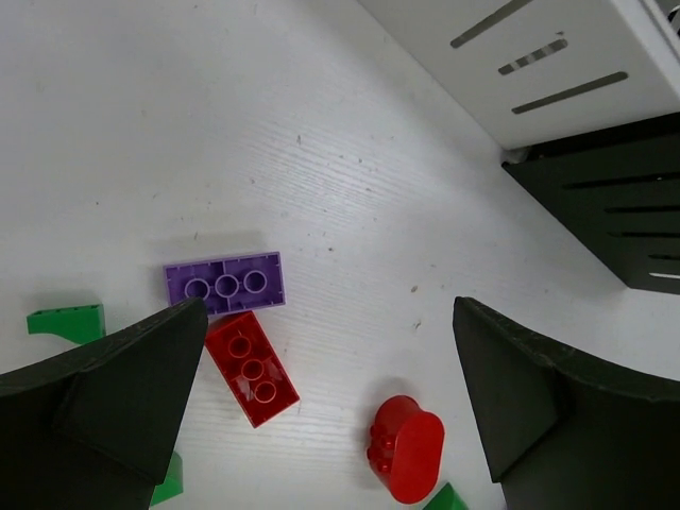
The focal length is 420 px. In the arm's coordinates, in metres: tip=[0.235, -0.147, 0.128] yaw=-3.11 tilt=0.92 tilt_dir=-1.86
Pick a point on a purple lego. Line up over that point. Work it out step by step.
Purple lego: at (237, 284)
Going straight down, the gripper lands at: (268, 284)
Gap right in the picture: about -0.018 m
Gap up in the picture: about 0.001 m
Picture right, in the arm's axes = (cos(yaw), sin(yaw)) = (cos(-3.11), sin(-3.11)) = (-1.000, -0.032)
Picture up, in the arm's axes = (-sin(yaw), cos(yaw)) = (0.032, -1.000)
Move = gap right * picture right + gap up * picture up = -0.018 * (-1.000, -0.032) + 0.001 * (0.032, -1.000) = (0.018, 0.000) m
Goal = tip + move = (0.235, -0.147) + (0.018, 0.000) = (0.253, -0.147) m
Distance to move = sqrt(0.018^2 + 0.000^2) = 0.018 m
Already lined up (within 0.02 m)? 0.018 < 0.02, so yes
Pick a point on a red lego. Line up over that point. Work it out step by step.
Red lego: at (239, 347)
Going straight down, the gripper lands at: (268, 284)
Gap right in the picture: about -0.016 m
Gap up in the picture: about -0.037 m
Picture right, in the arm's axes = (cos(yaw), sin(yaw)) = (cos(-3.11), sin(-3.11)) = (-1.000, -0.032)
Picture up, in the arm's axes = (-sin(yaw), cos(yaw)) = (0.032, -1.000)
Move = gap right * picture right + gap up * picture up = -0.016 * (-1.000, -0.032) + (-0.037) * (0.032, -1.000) = (0.015, 0.038) m
Goal = tip + move = (0.235, -0.147) + (0.015, 0.038) = (0.250, -0.109) m
Distance to move = sqrt(0.015^2 + 0.038^2) = 0.041 m
Already lined up (within 0.02 m)? 0.041 >= 0.02, so no
